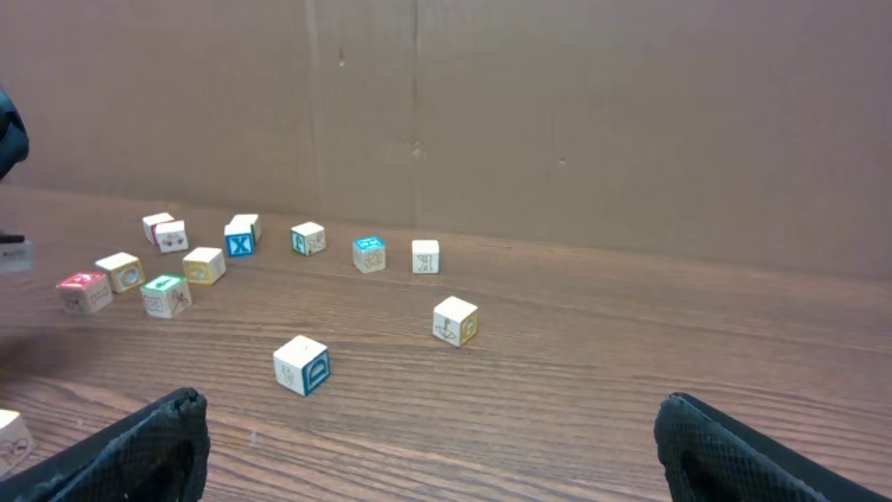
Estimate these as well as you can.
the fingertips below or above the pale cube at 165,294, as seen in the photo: below
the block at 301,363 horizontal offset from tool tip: left: 107 mm
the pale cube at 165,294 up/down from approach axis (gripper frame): down: 144 mm
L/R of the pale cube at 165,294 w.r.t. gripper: left
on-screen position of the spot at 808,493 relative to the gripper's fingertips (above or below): below
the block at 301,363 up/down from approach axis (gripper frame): down: 148 mm
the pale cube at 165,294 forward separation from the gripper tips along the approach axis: 294 mm
